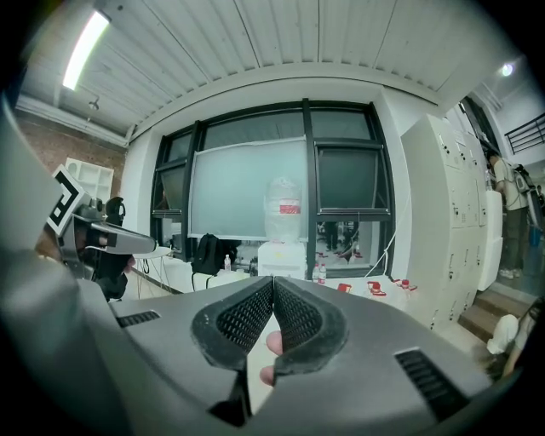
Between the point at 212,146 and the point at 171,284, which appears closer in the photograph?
the point at 171,284

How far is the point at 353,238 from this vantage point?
1.39m

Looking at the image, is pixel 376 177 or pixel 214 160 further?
pixel 214 160

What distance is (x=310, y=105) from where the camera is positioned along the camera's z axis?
142.3 cm

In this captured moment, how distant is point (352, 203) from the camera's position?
52.88 inches

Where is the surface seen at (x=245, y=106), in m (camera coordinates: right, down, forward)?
(-0.405, -1.556, 1.550)

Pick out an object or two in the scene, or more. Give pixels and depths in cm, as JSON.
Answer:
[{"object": "upturned bottle", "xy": [282, 208], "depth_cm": 82.7}]

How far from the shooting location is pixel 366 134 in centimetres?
134.2

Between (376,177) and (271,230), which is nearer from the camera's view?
(271,230)

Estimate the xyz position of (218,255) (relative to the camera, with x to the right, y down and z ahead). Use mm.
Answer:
(-645, 502, 1405)

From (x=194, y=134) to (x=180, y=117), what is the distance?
0.45 metres

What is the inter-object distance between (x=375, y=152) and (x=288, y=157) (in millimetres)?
1110

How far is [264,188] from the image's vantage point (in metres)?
1.51

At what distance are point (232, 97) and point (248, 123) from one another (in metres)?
0.43

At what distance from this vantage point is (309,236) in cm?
130.9

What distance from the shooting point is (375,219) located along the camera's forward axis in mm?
1179

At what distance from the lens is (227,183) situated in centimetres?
160.3

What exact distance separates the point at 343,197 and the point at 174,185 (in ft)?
8.45
